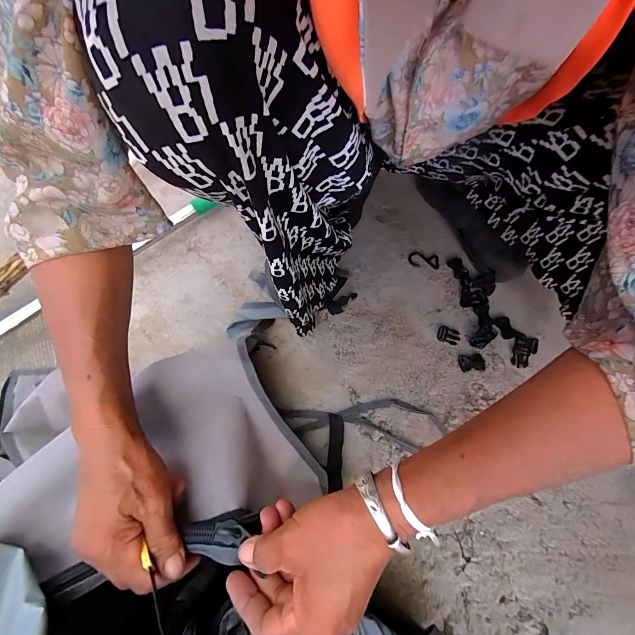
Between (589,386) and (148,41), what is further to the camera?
(589,386)

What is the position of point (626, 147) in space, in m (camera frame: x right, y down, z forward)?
(0.189, -0.104, 0.200)

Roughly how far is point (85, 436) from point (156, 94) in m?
0.24

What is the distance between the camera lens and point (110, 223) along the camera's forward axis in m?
0.28

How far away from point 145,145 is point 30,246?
0.15 meters

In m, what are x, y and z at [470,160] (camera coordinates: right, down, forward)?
(0.173, -0.178, 0.371)

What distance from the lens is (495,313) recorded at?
53.2cm

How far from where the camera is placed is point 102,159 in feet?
0.67

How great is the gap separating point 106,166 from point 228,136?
0.10m

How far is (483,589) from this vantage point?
0.39 m

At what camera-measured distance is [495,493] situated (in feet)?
0.64

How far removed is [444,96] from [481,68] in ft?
0.10

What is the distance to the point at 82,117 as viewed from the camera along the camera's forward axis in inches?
6.97

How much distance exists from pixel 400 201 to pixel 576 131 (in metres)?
0.35

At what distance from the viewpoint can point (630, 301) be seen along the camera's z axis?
0.19 metres

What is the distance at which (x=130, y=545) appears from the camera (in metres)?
0.24

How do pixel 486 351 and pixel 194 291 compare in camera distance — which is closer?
pixel 486 351

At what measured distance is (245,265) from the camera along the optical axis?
1.845 ft

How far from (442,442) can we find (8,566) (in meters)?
0.35

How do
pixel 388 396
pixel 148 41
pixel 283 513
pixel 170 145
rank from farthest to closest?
pixel 388 396 → pixel 283 513 → pixel 170 145 → pixel 148 41

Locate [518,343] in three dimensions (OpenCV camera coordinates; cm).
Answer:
(31.6, 4.1, 51.4)

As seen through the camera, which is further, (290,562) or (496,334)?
(496,334)

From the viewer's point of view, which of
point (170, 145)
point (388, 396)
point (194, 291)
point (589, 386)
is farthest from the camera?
point (194, 291)
